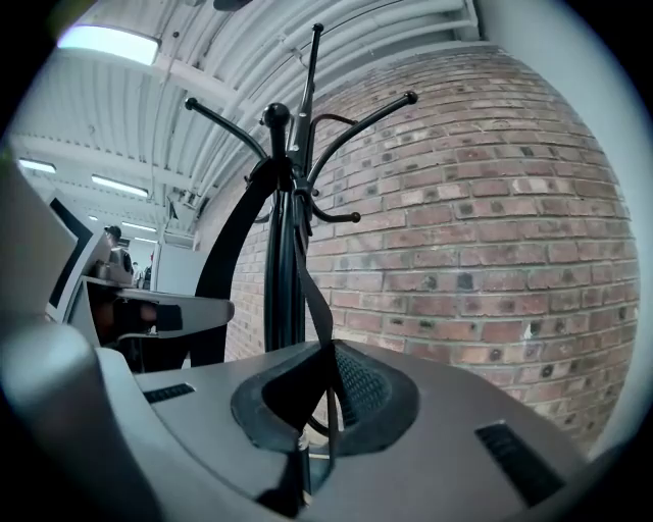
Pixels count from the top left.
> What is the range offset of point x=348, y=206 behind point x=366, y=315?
about 88 mm
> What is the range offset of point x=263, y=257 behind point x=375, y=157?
about 313 mm
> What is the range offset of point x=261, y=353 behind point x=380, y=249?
about 282 mm
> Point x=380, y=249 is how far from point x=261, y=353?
about 774 mm
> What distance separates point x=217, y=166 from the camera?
about 1376 mm
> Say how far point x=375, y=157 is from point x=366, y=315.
about 528 mm
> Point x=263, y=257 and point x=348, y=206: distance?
about 521 mm
